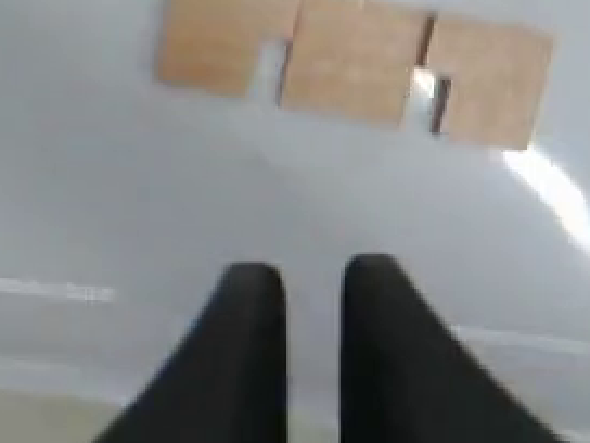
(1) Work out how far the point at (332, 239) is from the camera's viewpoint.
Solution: Estimated at 8.6 in.
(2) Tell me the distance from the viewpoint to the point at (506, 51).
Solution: 8.5 in or so.
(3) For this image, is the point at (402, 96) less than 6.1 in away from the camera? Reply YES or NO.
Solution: NO
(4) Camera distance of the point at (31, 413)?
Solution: Roughly 8.7 in from the viewpoint.
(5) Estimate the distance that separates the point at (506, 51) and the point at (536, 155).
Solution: Around 0.9 in, point to point.
